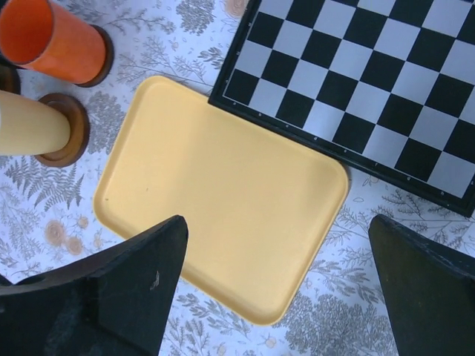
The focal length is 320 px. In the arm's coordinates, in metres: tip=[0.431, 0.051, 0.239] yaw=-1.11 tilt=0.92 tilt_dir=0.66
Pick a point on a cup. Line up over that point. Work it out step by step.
Cup: pixel (50, 44)
Where the gripper would land: (332, 201)
Error right in the picture ≈ -0.308 m
Error up in the picture ≈ 0.184 m
Picture right, in the arm's axes = (cos(yaw), sin(yaw)) = (cos(-1.11), sin(-1.11)) = (0.445, -0.896)
Picture up, in the arm's axes = (-sin(yaw), cos(yaw)) = (0.896, 0.445)
Move = error right · picture right + error up · picture up = -0.308 · (0.445, -0.896) + 0.184 · (0.896, 0.445) = (0.028, 0.358) m
New position = tip + move = (0.431, 0.051) + (0.028, 0.358) = (0.459, 0.409) m
Length of the move = √(0.028² + 0.358²) = 0.359 m
Lined up to begin with (within 0.02 m)? 0.359 ≥ 0.02, so no
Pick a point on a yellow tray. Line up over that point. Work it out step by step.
Yellow tray: pixel (201, 166)
Where the gripper would land: (332, 201)
Error right in the picture ≈ -0.166 m
Error up in the picture ≈ 0.044 m
Picture right, in the arm's axes = (cos(yaw), sin(yaw)) = (cos(-1.11), sin(-1.11)) = (0.445, -0.896)
Picture up, in the arm's axes = (-sin(yaw), cos(yaw)) = (0.896, 0.445)
Move = error right · picture right + error up · picture up = -0.166 · (0.445, -0.896) + 0.044 · (0.896, 0.445) = (-0.034, 0.168) m
New position = tip + move = (0.431, 0.051) + (-0.034, 0.168) = (0.397, 0.219) m
Length of the move = √((-0.034)² + 0.168²) = 0.171 m
Lined up to begin with (within 0.02 m)? 0.171 ≥ 0.02, so no
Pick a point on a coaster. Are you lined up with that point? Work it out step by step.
Coaster: pixel (61, 159)
Where the gripper would land: (332, 201)
Error right in the picture ≈ -0.389 m
Error up in the picture ≈ 0.062 m
Picture right, in the arm's axes = (cos(yaw), sin(yaw)) = (cos(-1.11), sin(-1.11)) = (0.445, -0.896)
Picture up, in the arm's axes = (-sin(yaw), cos(yaw)) = (0.896, 0.445)
Move = error right · picture right + error up · picture up = -0.389 · (0.445, -0.896) + 0.062 · (0.896, 0.445) = (-0.118, 0.376) m
New position = tip + move = (0.431, 0.051) + (-0.118, 0.376) = (0.313, 0.427) m
Length of the move = √((-0.118)² + 0.376²) = 0.394 m
Lined up (within 0.02 m)? 0.394 ≥ 0.02, so no
